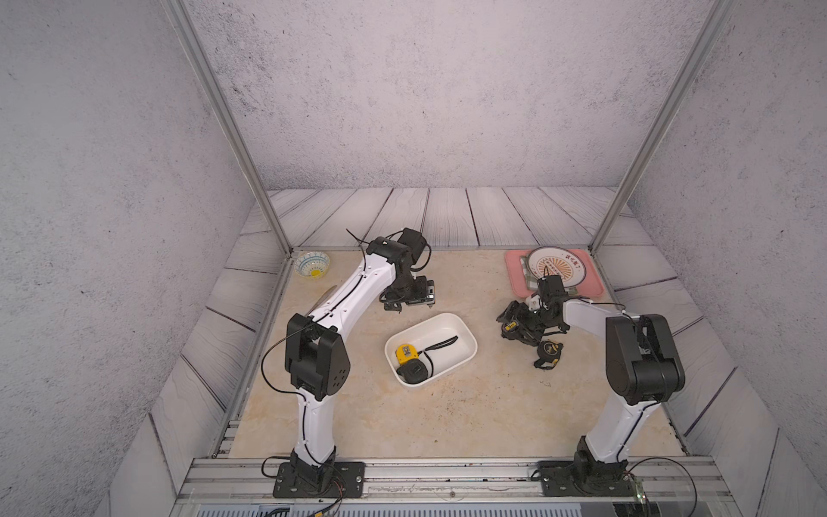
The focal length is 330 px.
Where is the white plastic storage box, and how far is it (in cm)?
(445, 341), 97.8 cm
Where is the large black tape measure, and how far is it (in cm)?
(415, 372), 87.7 cm
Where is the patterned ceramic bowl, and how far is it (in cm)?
(308, 264), 116.3 cm
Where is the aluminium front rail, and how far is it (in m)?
(704, 487), 0.730 m
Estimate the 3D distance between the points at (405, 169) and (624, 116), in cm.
64.0
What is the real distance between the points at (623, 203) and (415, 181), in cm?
70.5
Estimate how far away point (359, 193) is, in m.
1.099
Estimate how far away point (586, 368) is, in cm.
93.5
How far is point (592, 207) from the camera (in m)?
1.143
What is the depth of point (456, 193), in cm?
110.0
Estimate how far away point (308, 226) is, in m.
1.208
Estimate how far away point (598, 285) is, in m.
1.113
